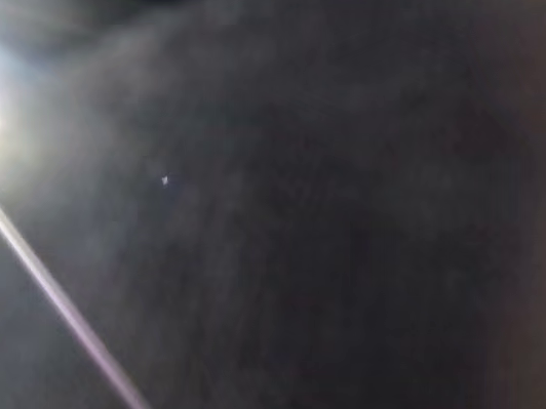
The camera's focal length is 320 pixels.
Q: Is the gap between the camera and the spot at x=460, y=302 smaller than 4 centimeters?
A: Nope
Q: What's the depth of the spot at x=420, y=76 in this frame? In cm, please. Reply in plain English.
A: Relative to the camera, the spot at x=420, y=76 sits at a depth of 8.7 centimeters.
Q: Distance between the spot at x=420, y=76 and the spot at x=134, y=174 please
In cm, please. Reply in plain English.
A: The straight-line distance between the spot at x=420, y=76 and the spot at x=134, y=174 is 7.8 centimeters.
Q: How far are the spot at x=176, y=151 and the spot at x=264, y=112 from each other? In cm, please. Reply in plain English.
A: distance from the spot at x=176, y=151 to the spot at x=264, y=112 is roughly 2.6 centimeters
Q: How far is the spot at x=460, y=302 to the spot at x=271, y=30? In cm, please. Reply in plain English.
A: The distance separating the spot at x=460, y=302 and the spot at x=271, y=30 is roughly 8.7 centimeters.
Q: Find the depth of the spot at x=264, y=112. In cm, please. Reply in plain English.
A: From the viewpoint of this photo, the spot at x=264, y=112 is 8.7 centimeters away.
